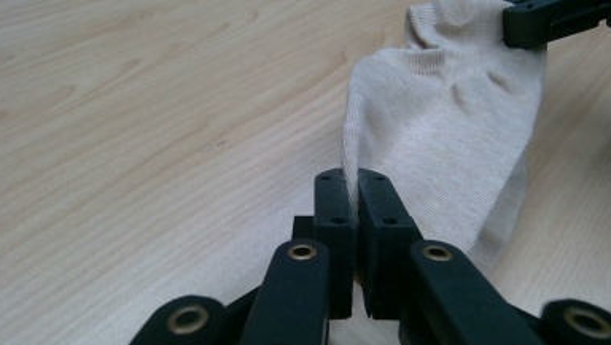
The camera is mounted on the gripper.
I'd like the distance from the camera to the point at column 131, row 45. 28.7 cm
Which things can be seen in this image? The image shows a pale, knitted fabric item resembling a sock, black gripper fingers in the foreground, part of another black gripper at the upper right, and a light wood-grain surface.
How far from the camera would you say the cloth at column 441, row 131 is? 14.2 cm
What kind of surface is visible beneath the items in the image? The items are above a light-coloured surface with a wood-grain pattern.
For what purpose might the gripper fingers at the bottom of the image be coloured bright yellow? The gripper fingers at the bottom of the image are black, not bright yellow.
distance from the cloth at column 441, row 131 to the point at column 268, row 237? 10.1 cm
